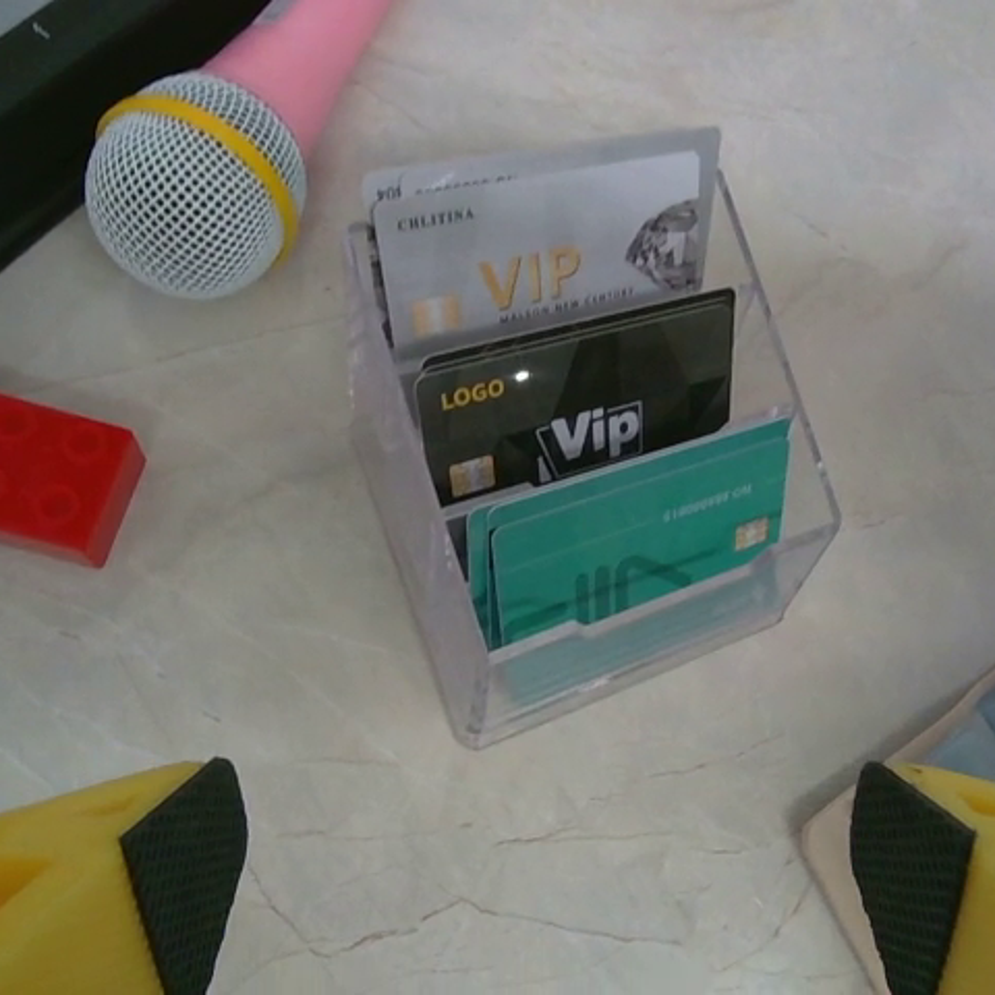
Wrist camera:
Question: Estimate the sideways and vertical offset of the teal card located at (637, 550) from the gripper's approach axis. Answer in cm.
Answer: You'd move 2.4 centimeters to the right and 2.9 centimeters down.

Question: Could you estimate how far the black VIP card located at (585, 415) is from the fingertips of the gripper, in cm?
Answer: About 12.3 centimeters straight-line.

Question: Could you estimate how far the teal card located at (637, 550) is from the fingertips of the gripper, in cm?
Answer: About 11.7 centimeters straight-line.

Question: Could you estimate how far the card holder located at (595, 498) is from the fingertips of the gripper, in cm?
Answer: About 10.7 centimeters straight-line.

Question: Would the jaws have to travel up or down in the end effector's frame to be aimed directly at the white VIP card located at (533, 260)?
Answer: Shift up.

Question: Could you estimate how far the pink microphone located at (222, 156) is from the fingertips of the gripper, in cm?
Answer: About 17.3 centimeters straight-line.

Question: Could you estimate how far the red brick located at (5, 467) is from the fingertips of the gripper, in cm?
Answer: About 16.1 centimeters straight-line.

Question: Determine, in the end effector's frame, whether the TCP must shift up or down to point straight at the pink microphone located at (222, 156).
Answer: Go up.

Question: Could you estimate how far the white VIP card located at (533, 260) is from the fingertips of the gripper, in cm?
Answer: About 13.9 centimeters straight-line.

